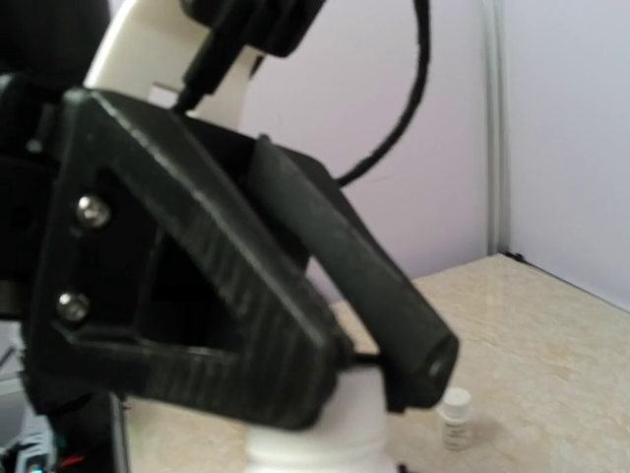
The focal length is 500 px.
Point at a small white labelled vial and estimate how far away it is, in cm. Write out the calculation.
Pixel: (454, 409)
Opposite edges: (441, 418), (470, 418)
Size in the image = 470 - 441 = 29 px
True size: about 2.8 cm
Distance from the camera = focal length * true size / size in the image = 500 * 2.8 / 29 = 48.3 cm
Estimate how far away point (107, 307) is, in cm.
10.4
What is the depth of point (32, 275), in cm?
11.5
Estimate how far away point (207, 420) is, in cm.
57.1
